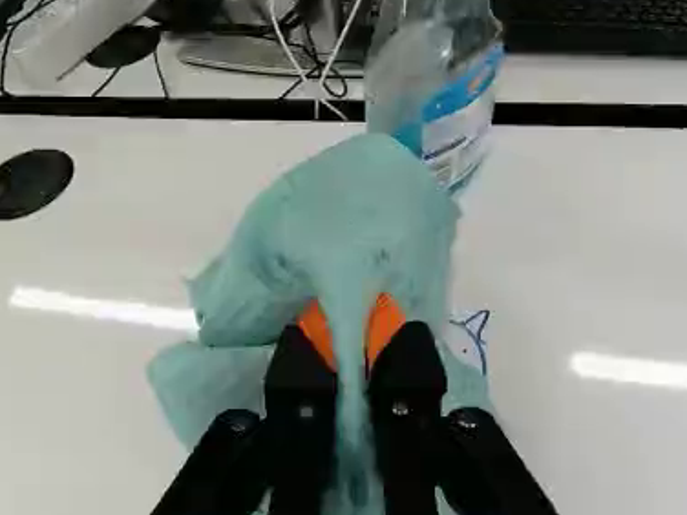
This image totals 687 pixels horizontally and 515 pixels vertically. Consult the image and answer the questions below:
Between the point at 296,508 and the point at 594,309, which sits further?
the point at 594,309

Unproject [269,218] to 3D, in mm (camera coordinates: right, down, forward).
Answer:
(-26, -14, 152)

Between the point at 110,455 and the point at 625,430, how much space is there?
31.1 centimetres

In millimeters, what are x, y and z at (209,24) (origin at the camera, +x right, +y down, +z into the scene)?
(-153, -266, 486)

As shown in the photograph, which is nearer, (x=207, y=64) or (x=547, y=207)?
(x=547, y=207)

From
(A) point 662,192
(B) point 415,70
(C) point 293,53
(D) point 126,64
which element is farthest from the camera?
(D) point 126,64

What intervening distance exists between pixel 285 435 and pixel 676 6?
1.858 ft

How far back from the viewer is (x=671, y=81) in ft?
1.33

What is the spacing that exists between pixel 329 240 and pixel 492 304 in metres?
0.20

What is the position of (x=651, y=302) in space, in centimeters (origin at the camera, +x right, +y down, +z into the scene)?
(21.2, 3.1, 29.8)

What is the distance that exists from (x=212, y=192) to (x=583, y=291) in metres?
0.31

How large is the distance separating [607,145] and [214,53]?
0.41 metres

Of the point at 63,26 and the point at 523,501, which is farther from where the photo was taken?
the point at 63,26

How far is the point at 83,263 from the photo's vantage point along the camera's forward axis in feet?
1.17

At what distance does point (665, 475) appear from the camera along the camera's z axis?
0.24 metres

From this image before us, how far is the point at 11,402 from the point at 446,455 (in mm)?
312

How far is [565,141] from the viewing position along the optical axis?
384 millimetres

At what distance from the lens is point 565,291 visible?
12.14 inches

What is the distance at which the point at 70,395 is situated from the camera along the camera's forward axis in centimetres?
29.9

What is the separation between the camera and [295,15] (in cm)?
42.8

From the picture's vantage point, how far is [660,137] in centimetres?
37.6

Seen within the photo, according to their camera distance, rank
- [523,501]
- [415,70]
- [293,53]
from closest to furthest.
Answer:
[523,501] < [415,70] < [293,53]

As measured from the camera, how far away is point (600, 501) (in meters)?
0.24
